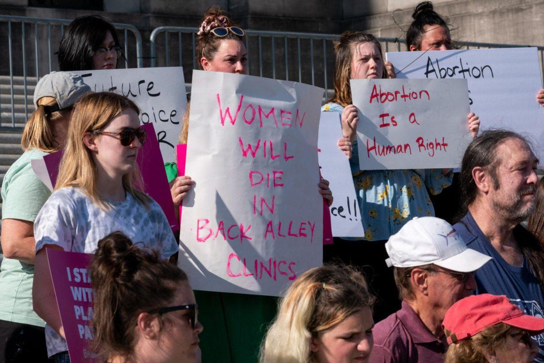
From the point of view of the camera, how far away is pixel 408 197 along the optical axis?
31.6 feet

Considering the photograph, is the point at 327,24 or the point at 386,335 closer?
the point at 386,335

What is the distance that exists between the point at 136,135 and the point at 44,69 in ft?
41.2

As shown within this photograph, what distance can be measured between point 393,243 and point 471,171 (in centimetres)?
119

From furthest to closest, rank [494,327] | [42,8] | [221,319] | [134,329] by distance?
[42,8] > [221,319] > [494,327] > [134,329]

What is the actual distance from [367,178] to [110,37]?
1.68m

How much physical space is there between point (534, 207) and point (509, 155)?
28cm

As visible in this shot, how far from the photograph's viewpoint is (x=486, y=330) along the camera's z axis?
21.6ft

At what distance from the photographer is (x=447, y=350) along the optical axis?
6.90 meters

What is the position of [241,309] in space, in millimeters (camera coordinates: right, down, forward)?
(-136, 571, 7750)

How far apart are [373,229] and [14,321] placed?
116 inches

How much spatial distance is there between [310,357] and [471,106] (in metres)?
5.41

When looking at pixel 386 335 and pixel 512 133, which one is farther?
pixel 512 133

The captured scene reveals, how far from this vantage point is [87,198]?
6668 mm

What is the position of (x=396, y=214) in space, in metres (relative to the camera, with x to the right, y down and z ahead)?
(0.69, 0.18, 9.54)

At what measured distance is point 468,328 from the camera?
657 cm

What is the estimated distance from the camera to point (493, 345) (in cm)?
657

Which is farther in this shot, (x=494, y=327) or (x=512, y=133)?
(x=512, y=133)

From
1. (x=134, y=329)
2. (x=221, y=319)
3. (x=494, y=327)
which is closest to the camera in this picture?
(x=134, y=329)

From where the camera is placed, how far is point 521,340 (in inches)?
264

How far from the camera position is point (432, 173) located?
34.0 ft

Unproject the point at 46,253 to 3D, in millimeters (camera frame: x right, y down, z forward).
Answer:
(-798, 256, 6164)

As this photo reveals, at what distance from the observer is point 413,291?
24.5 ft
